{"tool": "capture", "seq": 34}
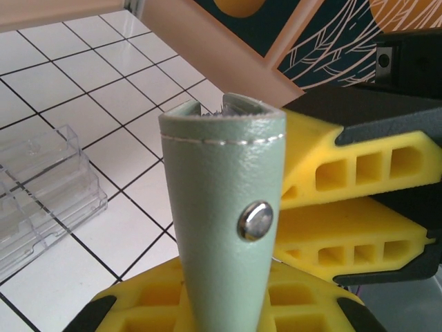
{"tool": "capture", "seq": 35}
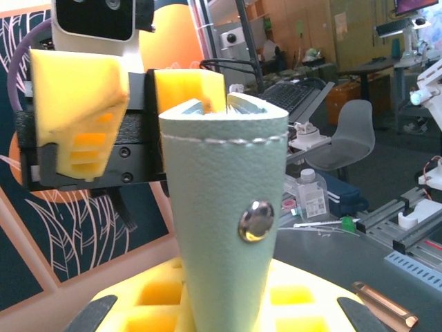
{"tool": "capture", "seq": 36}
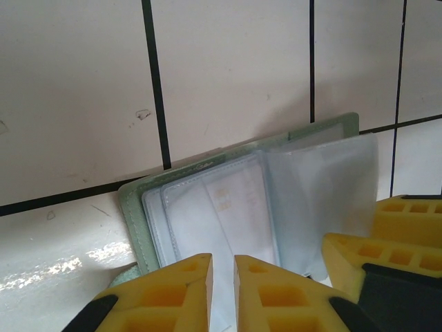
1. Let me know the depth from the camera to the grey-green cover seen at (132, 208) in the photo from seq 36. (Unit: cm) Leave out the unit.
12.7
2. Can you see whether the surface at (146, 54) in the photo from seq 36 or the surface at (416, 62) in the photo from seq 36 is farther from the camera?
surface at (416, 62) in the photo from seq 36
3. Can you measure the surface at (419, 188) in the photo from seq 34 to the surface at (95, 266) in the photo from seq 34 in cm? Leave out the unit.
39.2
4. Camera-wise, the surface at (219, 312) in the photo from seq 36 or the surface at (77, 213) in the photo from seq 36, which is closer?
surface at (77, 213) in the photo from seq 36
